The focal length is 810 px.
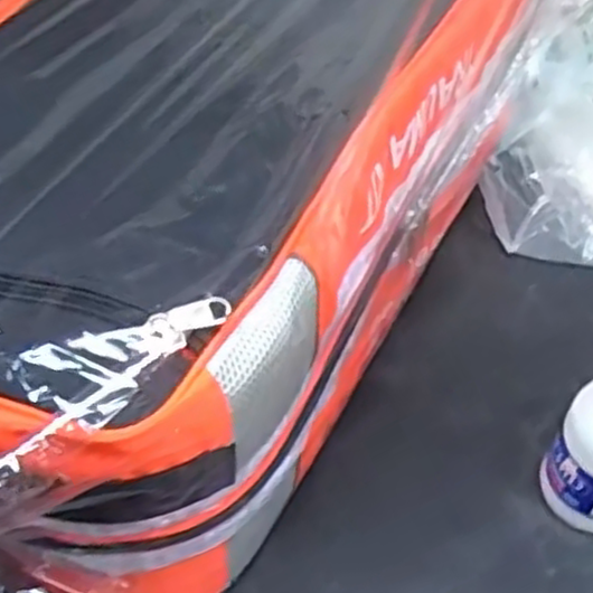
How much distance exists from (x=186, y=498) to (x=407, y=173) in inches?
11.23

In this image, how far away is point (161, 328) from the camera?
0.377 m

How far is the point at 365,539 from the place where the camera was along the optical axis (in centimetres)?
56.2

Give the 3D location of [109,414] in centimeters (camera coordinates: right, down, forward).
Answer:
(-8.1, 5.1, 34.4)

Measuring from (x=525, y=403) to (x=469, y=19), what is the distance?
0.279 metres

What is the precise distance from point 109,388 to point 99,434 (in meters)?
0.020

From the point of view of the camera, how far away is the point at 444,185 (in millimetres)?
656

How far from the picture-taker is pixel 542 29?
2.722 ft

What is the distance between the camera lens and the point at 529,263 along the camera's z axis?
2.441 feet

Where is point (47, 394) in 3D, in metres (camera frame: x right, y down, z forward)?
(-0.109, 0.043, 0.350)

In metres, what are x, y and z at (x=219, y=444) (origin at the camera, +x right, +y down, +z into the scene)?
(-0.037, 0.072, 0.383)

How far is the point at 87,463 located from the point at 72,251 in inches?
4.77

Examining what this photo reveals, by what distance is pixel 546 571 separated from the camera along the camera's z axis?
0.540 m

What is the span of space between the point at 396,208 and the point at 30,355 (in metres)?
0.294

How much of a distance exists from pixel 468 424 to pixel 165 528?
0.299 m

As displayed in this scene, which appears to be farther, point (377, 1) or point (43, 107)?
point (377, 1)

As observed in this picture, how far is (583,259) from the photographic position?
2.409ft

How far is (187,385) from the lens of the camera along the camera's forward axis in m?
0.360

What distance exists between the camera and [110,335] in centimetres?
37.7
